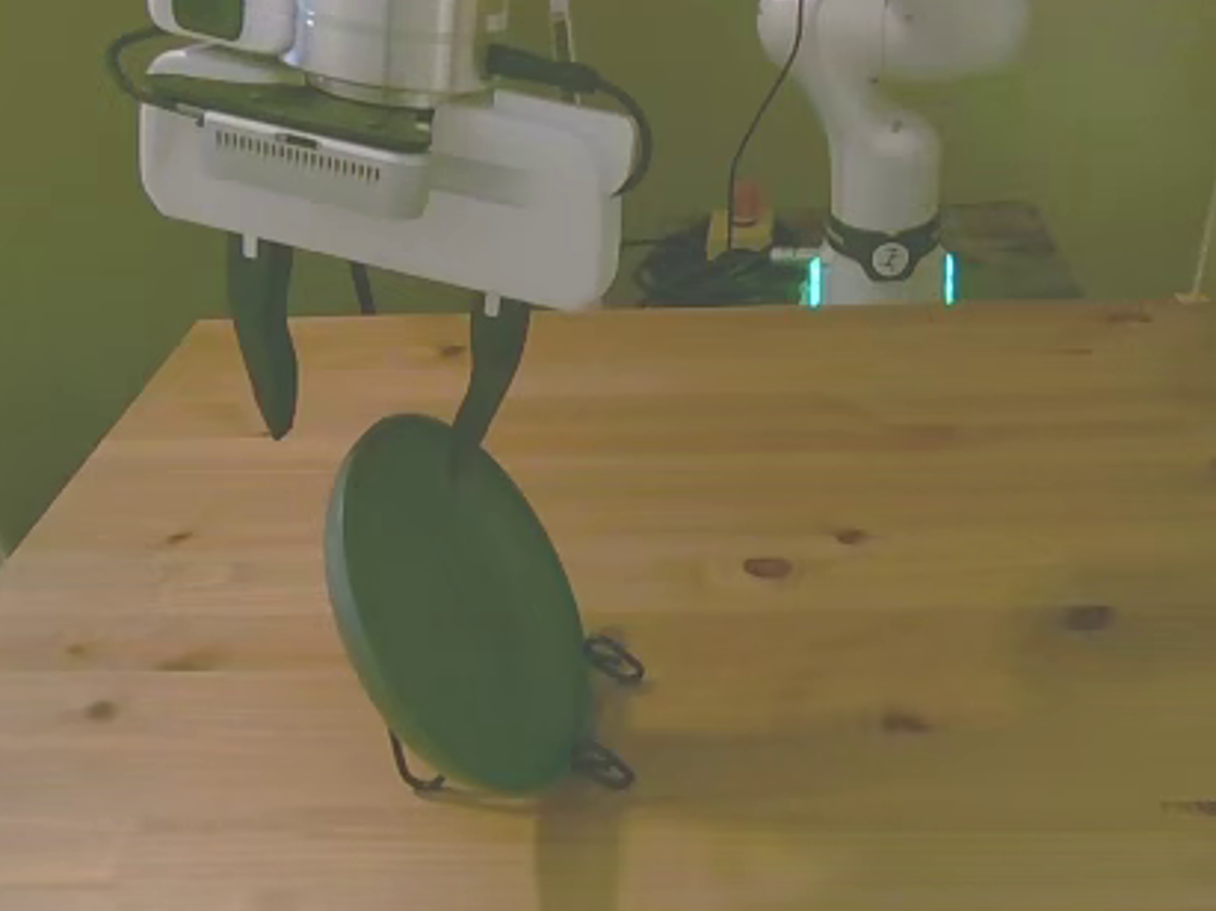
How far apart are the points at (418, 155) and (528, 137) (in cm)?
4.8
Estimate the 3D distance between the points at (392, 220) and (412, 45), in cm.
7.6
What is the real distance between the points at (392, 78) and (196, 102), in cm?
9.9
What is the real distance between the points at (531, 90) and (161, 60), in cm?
14.4
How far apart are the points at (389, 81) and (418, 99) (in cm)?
2.1
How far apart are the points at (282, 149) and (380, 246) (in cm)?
5.3
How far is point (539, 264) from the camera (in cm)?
45.4
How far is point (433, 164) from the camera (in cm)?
44.9
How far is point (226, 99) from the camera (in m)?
0.455
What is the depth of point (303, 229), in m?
0.469
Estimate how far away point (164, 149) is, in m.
0.466
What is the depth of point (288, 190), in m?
0.463
